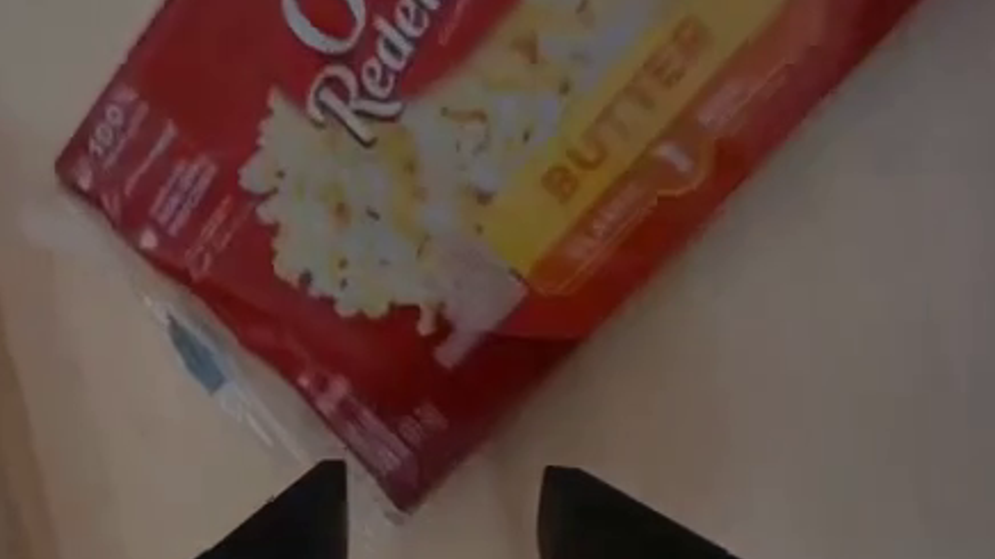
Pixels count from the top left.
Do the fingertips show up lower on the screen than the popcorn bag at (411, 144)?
Yes.
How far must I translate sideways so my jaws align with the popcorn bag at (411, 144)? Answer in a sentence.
The lateral move that lines the hand up with the popcorn bag at (411, 144) is 0.6cm left.
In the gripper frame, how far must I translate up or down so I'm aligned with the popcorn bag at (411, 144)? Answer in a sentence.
To bring the jaws onto the popcorn bag at (411, 144) vertically in the wrist view, the gripper should travel 4.9cm up.
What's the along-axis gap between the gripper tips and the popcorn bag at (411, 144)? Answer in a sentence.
The popcorn bag at (411, 144) lies ahead of the gripper tips, along the gripper axis, by 3.8cm.
